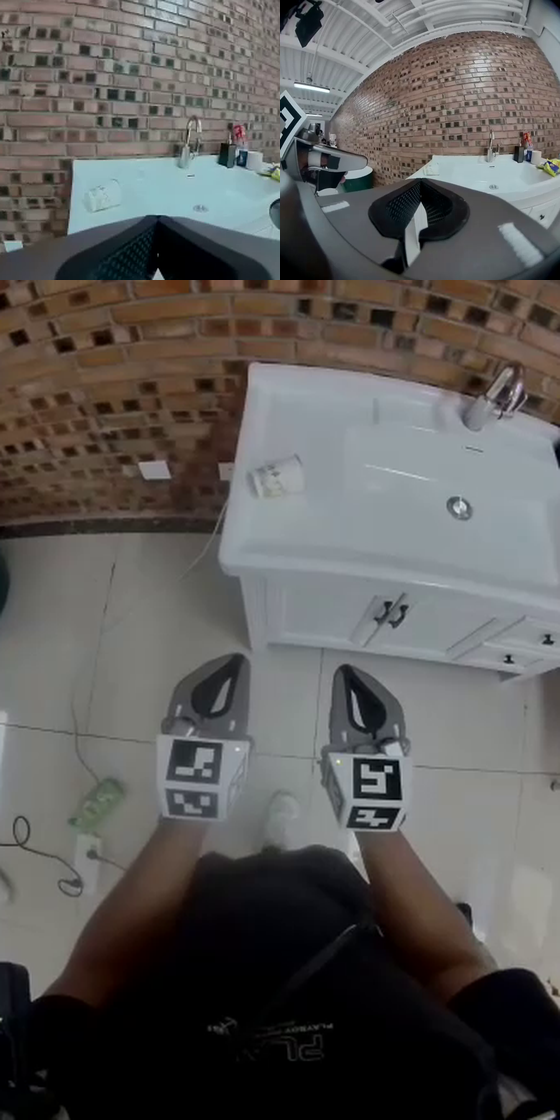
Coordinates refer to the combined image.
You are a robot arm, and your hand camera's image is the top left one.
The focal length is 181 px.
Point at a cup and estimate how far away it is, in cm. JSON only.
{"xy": [100, 196], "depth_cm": 43.1}
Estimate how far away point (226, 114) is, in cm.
104.2
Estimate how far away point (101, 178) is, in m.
0.663
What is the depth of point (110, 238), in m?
0.079
